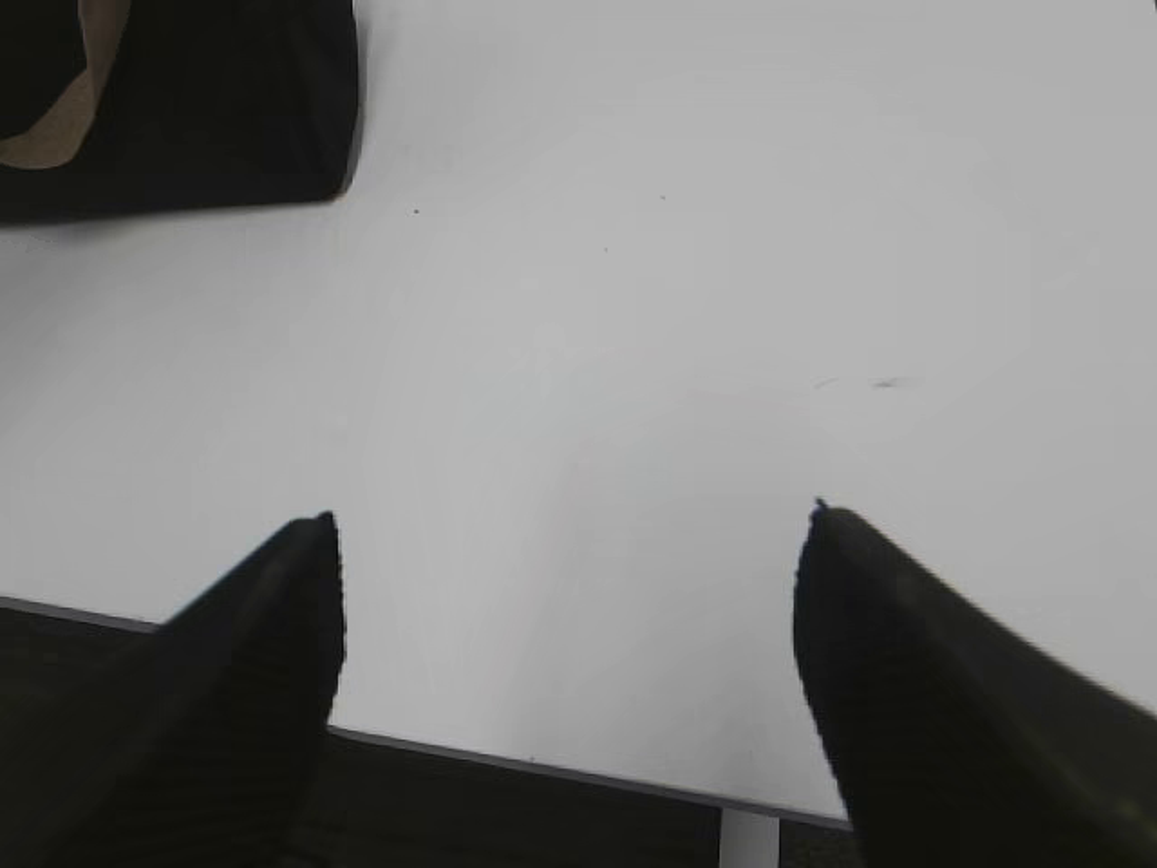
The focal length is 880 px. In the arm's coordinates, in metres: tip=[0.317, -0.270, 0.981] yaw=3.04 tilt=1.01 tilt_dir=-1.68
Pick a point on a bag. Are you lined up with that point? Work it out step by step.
Bag: pixel (147, 103)
Spot straight below the gripper: (558, 825)
Offset right in the picture ~ -0.180 m
Offset up in the picture ~ 0.284 m
Picture right, in the arm's axes = (cos(yaw), sin(yaw)) = (cos(3.04), sin(3.04)) = (-0.995, 0.101)
Picture up, in the arm's axes = (-sin(yaw), cos(yaw)) = (-0.101, -0.995)
Move = offset right * picture right + offset up * picture up = -0.180 * (-0.995, 0.101) + 0.284 * (-0.101, -0.995) = (0.150, -0.301) m
Goal = tip + move = (0.317, -0.270) + (0.150, -0.301) = (0.467, -0.571) m
Distance to move = sqrt(0.150**2 + (-0.301)**2) = 0.336 m
Lined up (within 0.02 m)? 0.336 >= 0.02, so no
